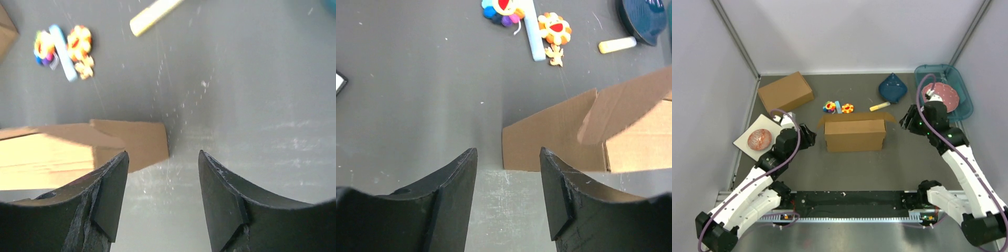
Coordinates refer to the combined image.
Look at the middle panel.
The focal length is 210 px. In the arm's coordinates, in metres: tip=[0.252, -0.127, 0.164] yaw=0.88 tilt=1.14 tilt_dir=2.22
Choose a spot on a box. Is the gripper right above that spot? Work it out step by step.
Box: pixel (554, 138)
Spot straight below the gripper: (462, 161)
Error right in the picture ~ 0.061 m
Error up in the picture ~ 0.017 m
Picture right, in the arm's axes = (cos(yaw), sin(yaw)) = (cos(0.88), sin(0.88)) = (0.637, 0.771)
Picture up, in the arm's axes = (-sin(yaw), cos(yaw)) = (-0.771, 0.637)
Move = error right * picture right + error up * picture up = 0.061 * (0.637, 0.771) + 0.017 * (-0.771, 0.637) = (0.026, 0.058) m
New position = tip + move = (0.252, -0.127) + (0.026, 0.058) = (0.278, -0.069) m
Length of the move = sqrt(0.026**2 + 0.058**2) = 0.064 m
Lined up (within 0.02 m)? 0.064 >= 0.02, so no
